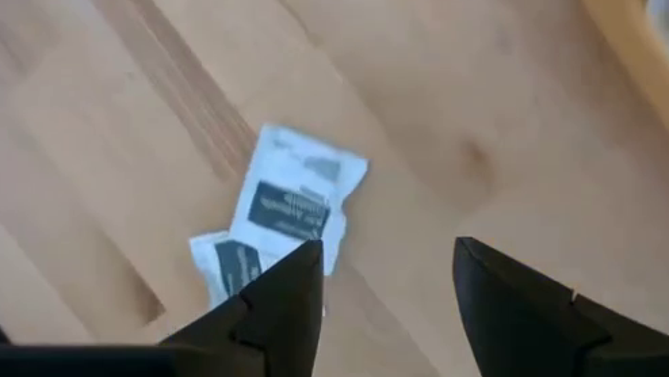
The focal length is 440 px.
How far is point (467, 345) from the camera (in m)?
0.20
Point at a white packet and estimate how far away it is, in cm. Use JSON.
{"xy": [305, 172], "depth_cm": 19.5}
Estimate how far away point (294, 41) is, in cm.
18.9
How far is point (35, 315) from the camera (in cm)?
23.3
